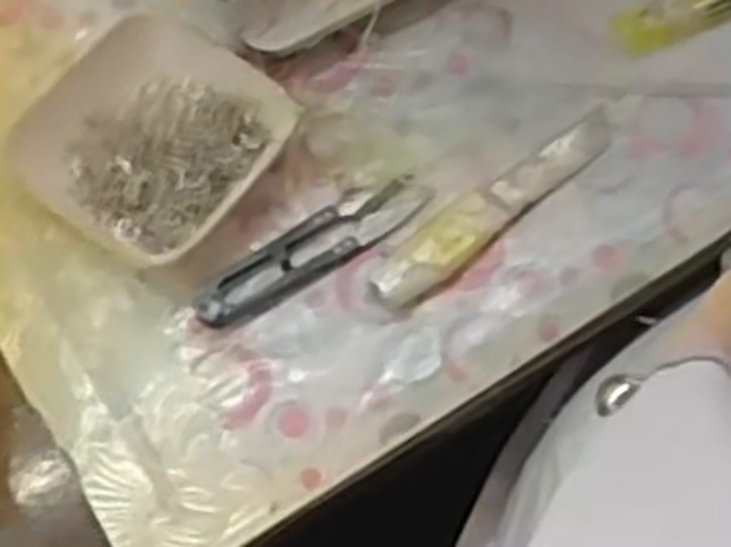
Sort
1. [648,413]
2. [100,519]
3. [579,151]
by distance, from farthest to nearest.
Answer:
[579,151] → [100,519] → [648,413]

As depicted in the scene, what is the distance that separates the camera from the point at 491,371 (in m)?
0.478

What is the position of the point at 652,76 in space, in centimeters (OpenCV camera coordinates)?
(12.3, -8.5, 52.4)

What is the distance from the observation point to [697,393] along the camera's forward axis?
12.16 inches

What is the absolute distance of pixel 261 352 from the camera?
490mm

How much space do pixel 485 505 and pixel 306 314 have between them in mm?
114

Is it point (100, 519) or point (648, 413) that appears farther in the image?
point (100, 519)

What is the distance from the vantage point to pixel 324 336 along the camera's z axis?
49.3 centimetres

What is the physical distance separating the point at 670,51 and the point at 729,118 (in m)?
0.040

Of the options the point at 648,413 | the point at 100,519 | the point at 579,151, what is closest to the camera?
the point at 648,413

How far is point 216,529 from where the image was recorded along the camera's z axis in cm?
45.9

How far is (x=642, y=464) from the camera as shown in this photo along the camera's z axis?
11.76 inches

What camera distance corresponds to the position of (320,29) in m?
0.550

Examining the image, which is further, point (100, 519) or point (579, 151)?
point (579, 151)

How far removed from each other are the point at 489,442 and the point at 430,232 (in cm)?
9.5

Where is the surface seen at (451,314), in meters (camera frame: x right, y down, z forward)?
(0.034, 0.016, 0.488)

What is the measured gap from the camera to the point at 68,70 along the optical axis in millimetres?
554

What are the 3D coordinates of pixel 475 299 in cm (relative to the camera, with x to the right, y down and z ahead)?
(4.4, 1.1, 49.1)

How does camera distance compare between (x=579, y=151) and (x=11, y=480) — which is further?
(x=579, y=151)

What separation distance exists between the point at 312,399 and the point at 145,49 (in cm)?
18.0

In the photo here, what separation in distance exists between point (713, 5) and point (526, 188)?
0.419ft

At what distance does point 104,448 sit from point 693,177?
0.258m

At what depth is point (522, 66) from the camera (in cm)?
53.9
